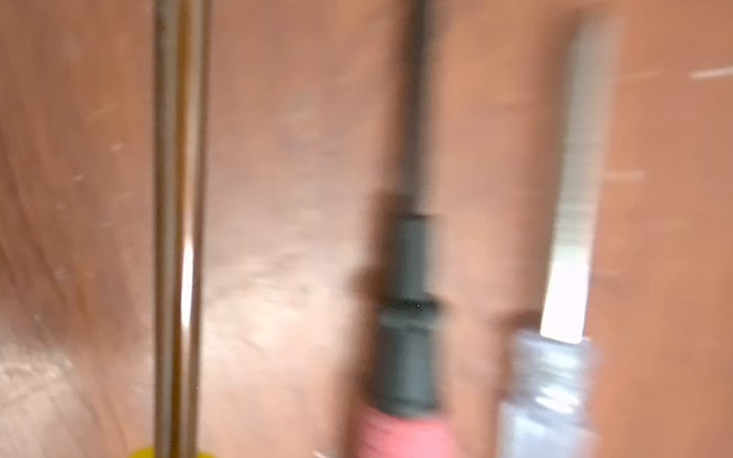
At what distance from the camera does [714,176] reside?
18.9 cm

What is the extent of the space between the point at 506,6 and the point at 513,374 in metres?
0.086

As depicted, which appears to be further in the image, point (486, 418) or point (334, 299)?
point (486, 418)

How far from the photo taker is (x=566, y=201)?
173 millimetres

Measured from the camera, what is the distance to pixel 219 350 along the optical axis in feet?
0.475

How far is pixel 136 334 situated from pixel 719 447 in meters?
0.179

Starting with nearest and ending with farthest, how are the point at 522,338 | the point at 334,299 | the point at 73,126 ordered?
the point at 73,126
the point at 334,299
the point at 522,338

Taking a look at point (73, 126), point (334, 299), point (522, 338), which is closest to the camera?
point (73, 126)

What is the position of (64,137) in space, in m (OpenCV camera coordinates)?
(-0.061, -0.018, 0.119)

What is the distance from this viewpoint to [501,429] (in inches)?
7.36

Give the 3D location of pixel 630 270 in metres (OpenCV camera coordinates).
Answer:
(0.063, 0.012, 0.187)

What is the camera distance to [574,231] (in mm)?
176

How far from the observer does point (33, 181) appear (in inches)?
4.65

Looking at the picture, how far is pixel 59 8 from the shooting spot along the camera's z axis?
114 millimetres

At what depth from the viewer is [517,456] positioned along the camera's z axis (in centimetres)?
18.2

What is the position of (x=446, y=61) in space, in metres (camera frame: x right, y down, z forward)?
(0.014, -0.033, 0.151)

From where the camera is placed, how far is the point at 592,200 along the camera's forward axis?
0.176 metres

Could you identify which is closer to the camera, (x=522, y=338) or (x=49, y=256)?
(x=49, y=256)

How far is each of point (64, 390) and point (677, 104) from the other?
15.7 cm

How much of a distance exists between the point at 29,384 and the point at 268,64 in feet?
0.279

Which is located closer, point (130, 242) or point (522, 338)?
point (130, 242)

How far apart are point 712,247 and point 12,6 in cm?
17.9

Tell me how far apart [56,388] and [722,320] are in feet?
0.586
